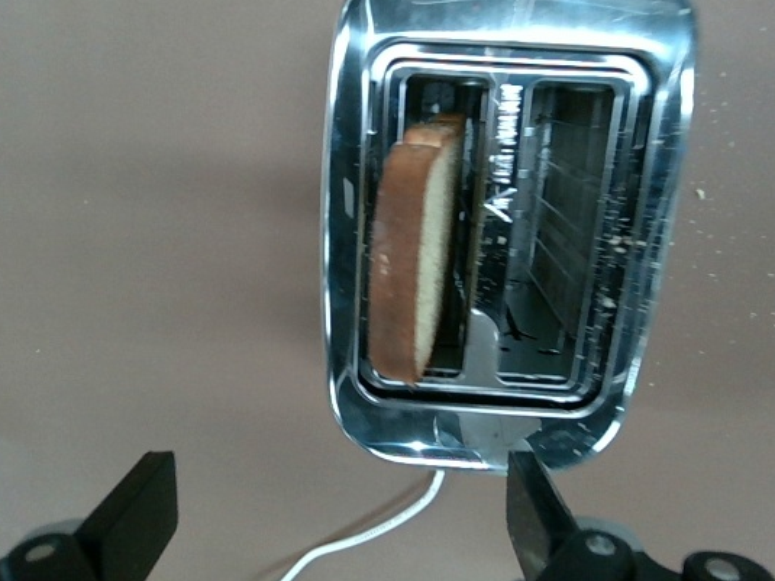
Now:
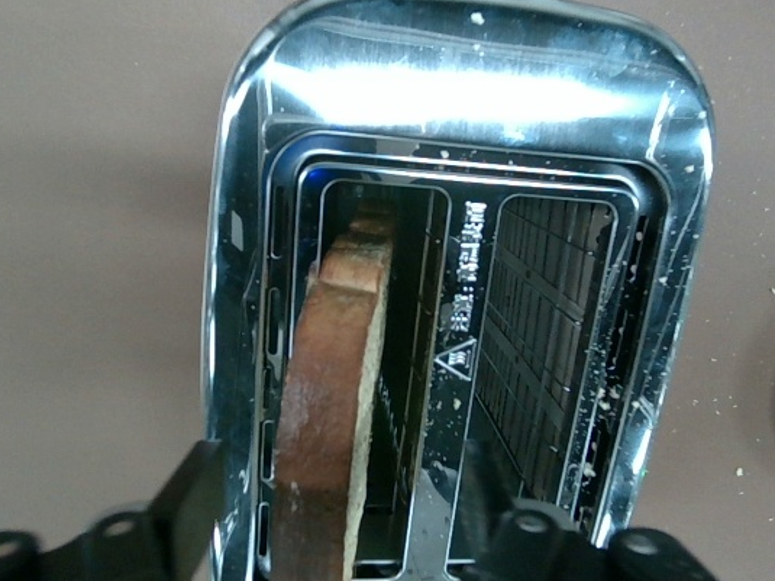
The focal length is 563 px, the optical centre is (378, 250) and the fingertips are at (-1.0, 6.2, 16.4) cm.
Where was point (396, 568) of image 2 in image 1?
[458, 373]
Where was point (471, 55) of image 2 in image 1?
out of view
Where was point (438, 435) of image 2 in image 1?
[488, 264]
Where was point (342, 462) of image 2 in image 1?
[414, 241]
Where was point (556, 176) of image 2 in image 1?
[572, 66]
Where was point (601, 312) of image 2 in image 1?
[610, 169]
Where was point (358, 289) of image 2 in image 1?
[427, 145]
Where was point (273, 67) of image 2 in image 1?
out of view
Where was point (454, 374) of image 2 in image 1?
[499, 217]
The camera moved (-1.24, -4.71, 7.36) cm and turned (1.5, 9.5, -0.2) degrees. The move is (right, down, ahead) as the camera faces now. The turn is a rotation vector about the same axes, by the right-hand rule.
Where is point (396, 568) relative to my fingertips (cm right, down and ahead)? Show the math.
Match in image 1: (458, 373)
Lens distortion: small
Without the rotation = (458, 373) rotated by (-1.5, -9.5, 0.2) degrees = (364, 387)
Parallax in y = 387 − 568 = -181 px
Pixels from centre = 387 − 250 = 137 px
Depth = (focal length × move down − pixels from centre × move ahead) / parallax = (563 × (-4.71) − 137 × 7.36) / (-181) = (-2651.73 − 1008.32) / (-181) = -3660.05 / (-181) = 20.2 cm
Right of the camera = (x − centre x) × depth / focal length = (396 − 378) × 20.2 / 563 = 0.6 cm
Down from the camera = (y − centre y) × depth / focal length = (568 − 250) × 20.2 / 563 = 11.4 cm
From the fingertips = (right, down, depth) − fingertips = (0.6, 11.4, 20.2) − (-1.0, 6.2, 16.4) = (1.6, 5.2, 3.8) cm
If I closed now, would that point be between the fingertips? no
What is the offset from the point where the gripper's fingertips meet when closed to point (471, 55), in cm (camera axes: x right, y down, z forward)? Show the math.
Match in image 1: out of view, so can't triangulate
Estimated depth ≈ 15.1 cm
Right of the camera = (x − centre x) × depth / focal length = (471 − 378) × 15.1 / 563 = 2.5 cm
Down from the camera = (y − centre y) × depth / focal length = (55 − 250) × 15.1 / 563 = -5.2 cm
From the fingertips = (right, down, depth) − fingertips = (2.5, -5.2, 15.1) − (-1.0, 6.2, 16.4) = (3.5, -11.4, -1.3) cm
If I closed now, would that point be between the fingertips? no
